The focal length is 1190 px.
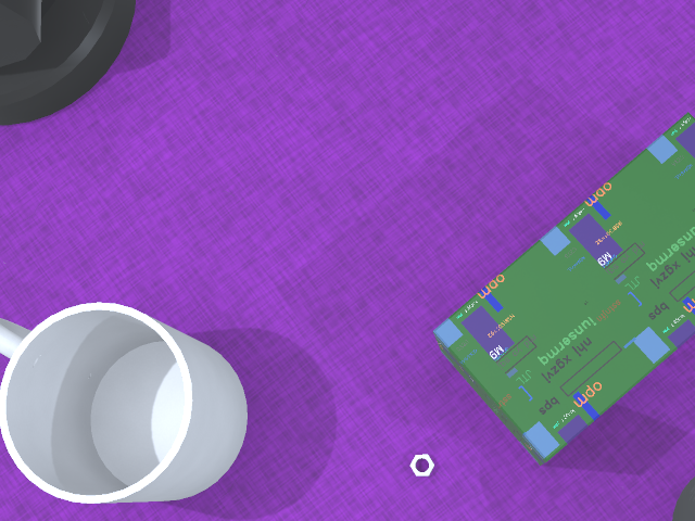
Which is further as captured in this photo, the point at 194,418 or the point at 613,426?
the point at 613,426

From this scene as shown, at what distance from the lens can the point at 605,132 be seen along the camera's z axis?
1.853 feet

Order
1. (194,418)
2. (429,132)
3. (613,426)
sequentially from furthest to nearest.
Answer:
(429,132) → (613,426) → (194,418)

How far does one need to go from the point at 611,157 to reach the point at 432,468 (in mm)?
168

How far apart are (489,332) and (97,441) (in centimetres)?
20.2

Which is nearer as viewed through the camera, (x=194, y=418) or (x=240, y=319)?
(x=194, y=418)

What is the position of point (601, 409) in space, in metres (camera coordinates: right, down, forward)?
(0.099, 0.058, 0.466)

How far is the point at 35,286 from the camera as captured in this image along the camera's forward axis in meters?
0.58

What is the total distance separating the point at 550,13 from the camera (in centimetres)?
57.9

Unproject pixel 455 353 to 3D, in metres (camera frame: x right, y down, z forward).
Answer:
(0.043, 0.037, 0.477)

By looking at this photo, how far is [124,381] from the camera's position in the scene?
22.30 inches

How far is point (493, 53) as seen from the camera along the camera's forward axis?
579 mm

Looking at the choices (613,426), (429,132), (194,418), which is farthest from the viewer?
(429,132)

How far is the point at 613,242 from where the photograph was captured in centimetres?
47.8

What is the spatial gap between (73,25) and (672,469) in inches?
13.63

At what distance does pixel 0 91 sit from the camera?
56.9cm

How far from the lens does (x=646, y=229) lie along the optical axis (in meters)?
0.48

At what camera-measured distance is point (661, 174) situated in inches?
18.92

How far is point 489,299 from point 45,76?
242 millimetres

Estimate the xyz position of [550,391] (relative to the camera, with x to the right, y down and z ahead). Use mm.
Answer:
(80, 51, 470)

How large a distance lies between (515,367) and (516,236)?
0.10 metres

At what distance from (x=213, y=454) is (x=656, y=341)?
19.1cm

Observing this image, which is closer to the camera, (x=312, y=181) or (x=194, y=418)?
(x=194, y=418)
